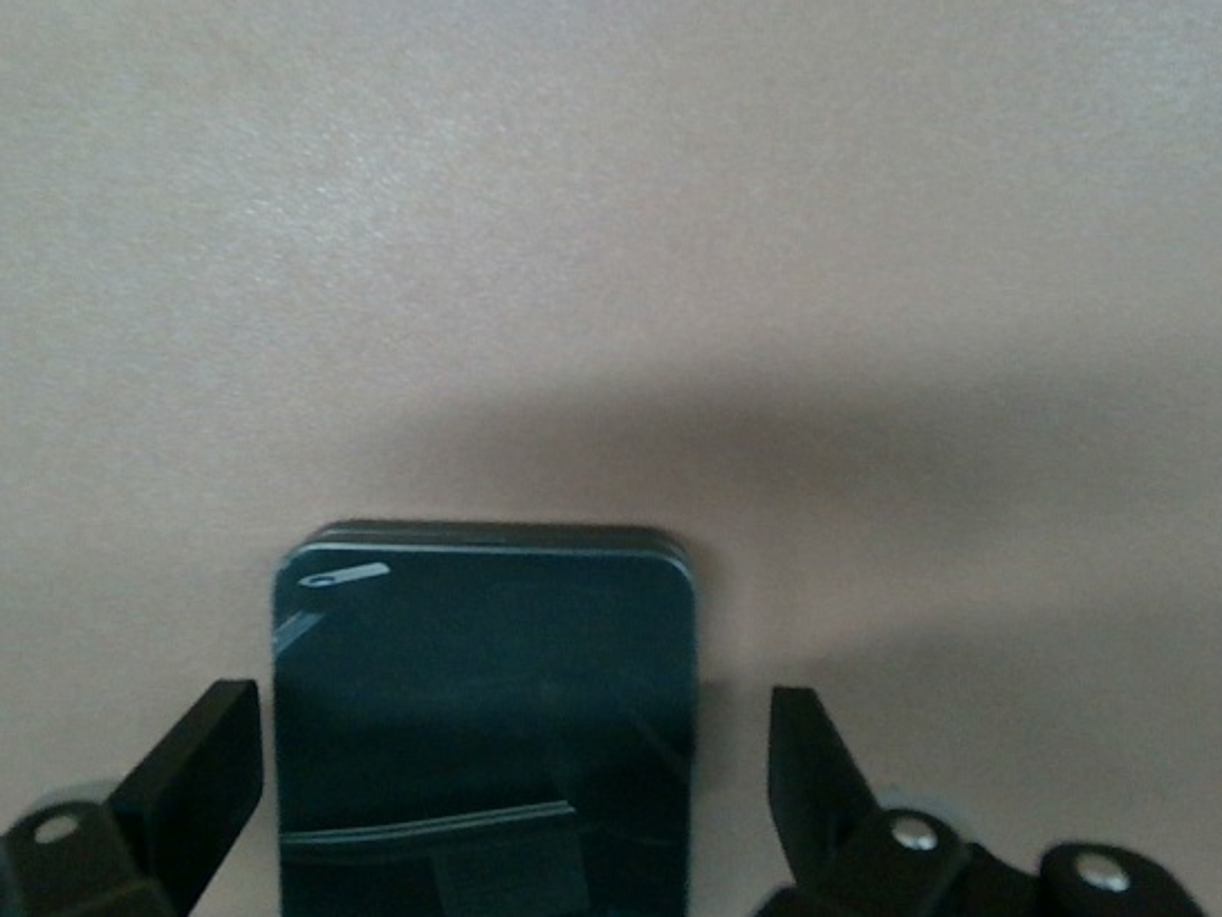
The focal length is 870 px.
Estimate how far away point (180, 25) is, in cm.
15.6
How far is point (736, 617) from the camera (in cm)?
15.9
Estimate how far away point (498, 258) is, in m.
0.157
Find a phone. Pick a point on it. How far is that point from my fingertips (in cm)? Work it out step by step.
Where the fingertips would meet: at (522, 707), depth ≈ 16.4 cm
Phone: at (487, 684), depth ≈ 14.8 cm
Forward = object depth − fingertip depth = 14.8 − 16.4 = -1.6 cm
Right of the fingertips ≈ -0.5 cm
Down from the fingertips ≈ -1.0 cm
Distance = √(forward² + right² + down²) = √((-1.6)² + (-0.5)² + (-1.0)²) = 2.0 cm
